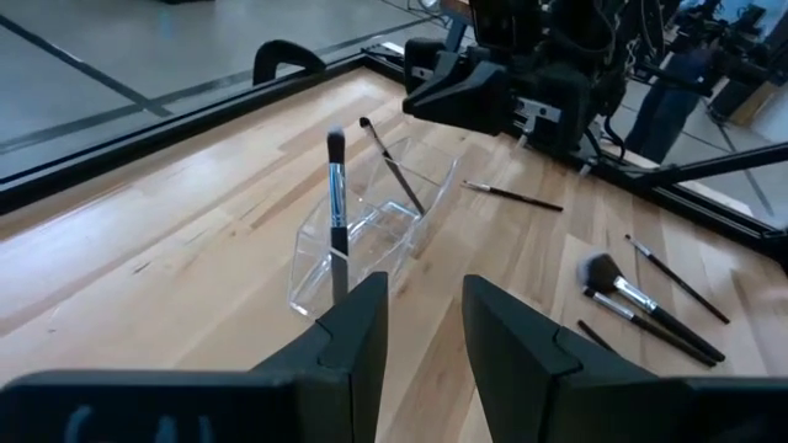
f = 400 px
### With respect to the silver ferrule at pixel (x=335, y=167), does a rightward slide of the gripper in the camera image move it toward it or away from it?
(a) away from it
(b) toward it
(a)

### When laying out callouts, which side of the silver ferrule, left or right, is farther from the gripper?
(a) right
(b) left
(b)

